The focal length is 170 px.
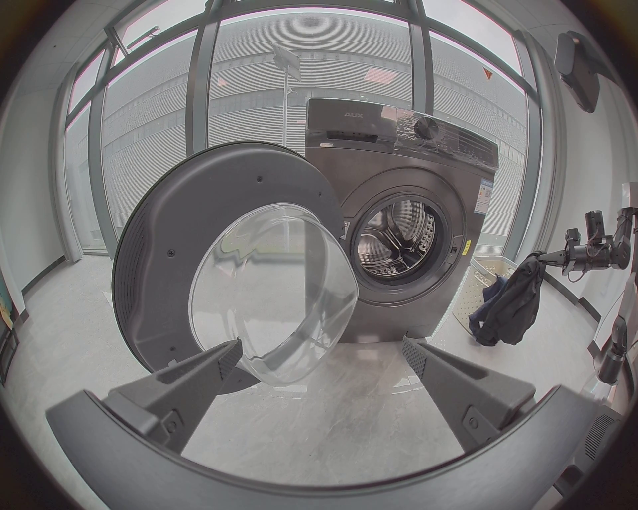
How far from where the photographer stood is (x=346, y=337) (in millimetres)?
664

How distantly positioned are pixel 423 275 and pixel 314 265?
0.43 m

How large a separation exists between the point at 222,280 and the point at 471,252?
0.71m

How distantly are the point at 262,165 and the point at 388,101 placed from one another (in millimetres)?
1189

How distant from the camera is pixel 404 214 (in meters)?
0.73

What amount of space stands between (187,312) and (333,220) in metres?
0.30

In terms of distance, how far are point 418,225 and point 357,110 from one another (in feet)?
1.98

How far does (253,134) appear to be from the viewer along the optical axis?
95.6cm

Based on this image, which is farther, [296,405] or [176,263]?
[296,405]

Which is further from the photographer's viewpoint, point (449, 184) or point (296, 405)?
point (296, 405)

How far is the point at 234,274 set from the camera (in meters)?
0.20

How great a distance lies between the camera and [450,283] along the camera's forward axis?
1.764 ft

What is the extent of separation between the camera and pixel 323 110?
32.5 cm

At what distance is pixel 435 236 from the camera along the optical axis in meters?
0.51

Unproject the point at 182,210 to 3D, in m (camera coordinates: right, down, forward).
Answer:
(-0.128, -0.042, 0.135)

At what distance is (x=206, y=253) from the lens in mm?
170

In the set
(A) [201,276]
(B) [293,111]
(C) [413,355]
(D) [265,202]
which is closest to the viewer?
(C) [413,355]

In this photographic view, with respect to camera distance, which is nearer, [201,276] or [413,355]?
[413,355]

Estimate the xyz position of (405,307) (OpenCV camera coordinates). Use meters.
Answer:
(0.325, 0.199, 0.585)

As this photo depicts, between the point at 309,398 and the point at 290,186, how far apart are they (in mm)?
641

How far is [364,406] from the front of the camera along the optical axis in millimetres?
454

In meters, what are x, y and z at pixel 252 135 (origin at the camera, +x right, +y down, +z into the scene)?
(-0.434, -0.788, 0.965)

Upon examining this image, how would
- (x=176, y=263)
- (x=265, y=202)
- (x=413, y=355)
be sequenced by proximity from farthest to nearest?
(x=265, y=202)
(x=176, y=263)
(x=413, y=355)
